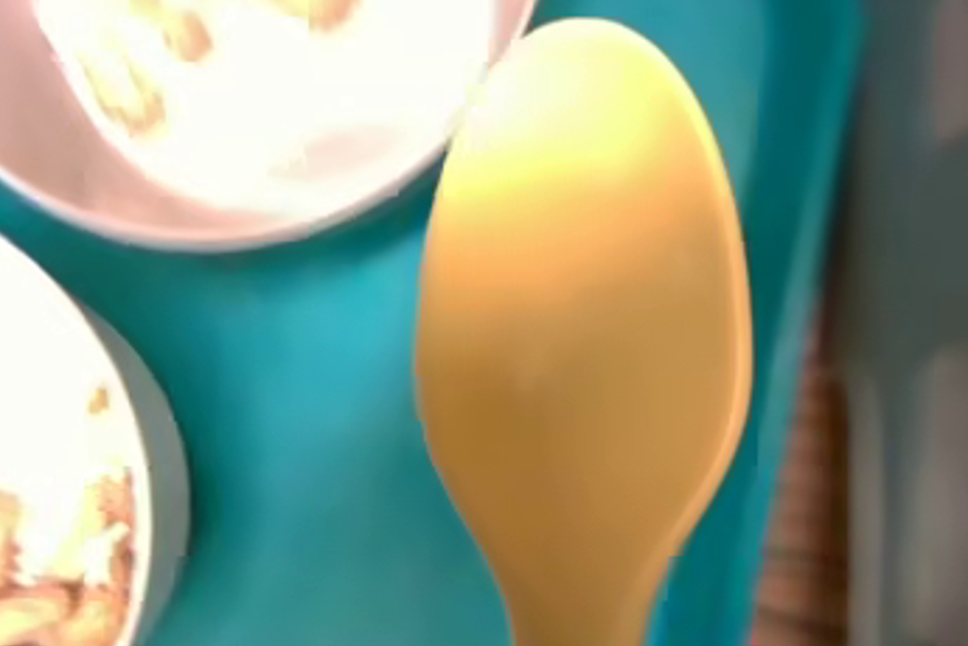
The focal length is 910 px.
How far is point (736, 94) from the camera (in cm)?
20.9
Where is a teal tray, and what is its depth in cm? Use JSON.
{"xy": [354, 574], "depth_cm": 20.9}
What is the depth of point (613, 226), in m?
0.092
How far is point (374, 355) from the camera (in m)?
0.209
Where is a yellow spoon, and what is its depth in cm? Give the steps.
Location: (585, 349)
Edges: (444, 478), (722, 478)
Size in the image = 722 − 444 = 278 px
True size ≈ 2.8 cm
Distance from the camera = focal length × true size / size in the image = 910 × 2.8 / 278 = 9.2 cm
